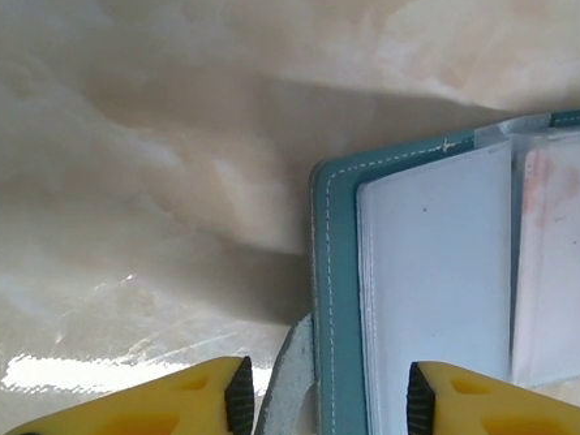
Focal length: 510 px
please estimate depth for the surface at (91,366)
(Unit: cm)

I'd estimate 13.4 centimeters.

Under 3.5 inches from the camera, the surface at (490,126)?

no

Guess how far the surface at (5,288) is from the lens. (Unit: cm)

About 12.2 centimeters.

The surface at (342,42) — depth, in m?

The depth is 0.136 meters.

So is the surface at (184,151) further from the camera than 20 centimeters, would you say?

no

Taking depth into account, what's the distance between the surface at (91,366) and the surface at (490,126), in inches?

Around 5.3 inches, point to point.

